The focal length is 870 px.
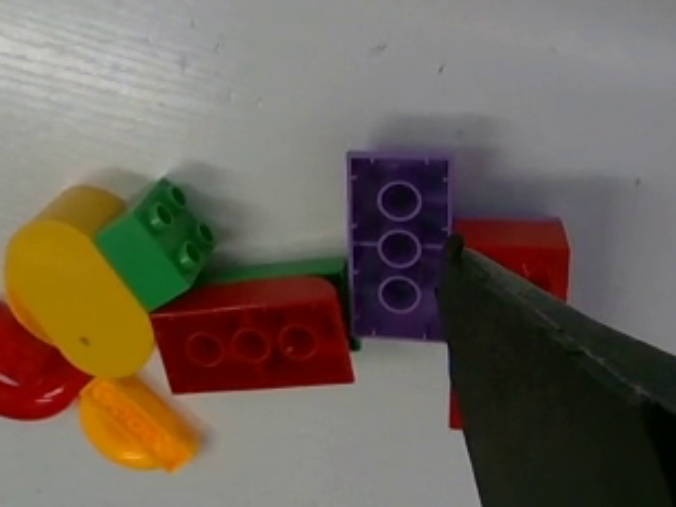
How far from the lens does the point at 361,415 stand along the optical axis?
0.331m

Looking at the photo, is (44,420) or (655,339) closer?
(655,339)

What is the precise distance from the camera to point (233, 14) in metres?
0.270

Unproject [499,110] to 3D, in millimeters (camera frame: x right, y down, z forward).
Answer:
(50, -45, 274)

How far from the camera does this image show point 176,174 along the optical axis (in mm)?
297

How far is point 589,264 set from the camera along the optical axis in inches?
11.53

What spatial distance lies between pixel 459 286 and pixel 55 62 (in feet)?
0.641

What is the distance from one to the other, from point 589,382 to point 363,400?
23.7cm

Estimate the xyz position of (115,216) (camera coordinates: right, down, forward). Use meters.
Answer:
(-0.078, -0.013, 0.294)

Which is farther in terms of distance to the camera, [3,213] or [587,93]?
[3,213]

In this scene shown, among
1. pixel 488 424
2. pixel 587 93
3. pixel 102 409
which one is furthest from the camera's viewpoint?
pixel 102 409

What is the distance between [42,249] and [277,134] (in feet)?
0.287

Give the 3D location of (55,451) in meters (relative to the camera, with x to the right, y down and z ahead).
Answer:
(-0.119, 0.083, 0.359)

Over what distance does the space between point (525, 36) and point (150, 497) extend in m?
0.236

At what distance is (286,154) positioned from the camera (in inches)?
11.37

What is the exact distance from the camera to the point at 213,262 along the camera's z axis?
0.310 m

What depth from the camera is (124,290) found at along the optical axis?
283mm

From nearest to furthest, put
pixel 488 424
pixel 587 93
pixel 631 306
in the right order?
1. pixel 488 424
2. pixel 587 93
3. pixel 631 306

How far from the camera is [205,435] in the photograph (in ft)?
1.131

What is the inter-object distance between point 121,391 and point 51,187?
0.272 ft

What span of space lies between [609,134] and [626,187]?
0.72 inches

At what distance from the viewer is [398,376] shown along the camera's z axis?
1.054 ft
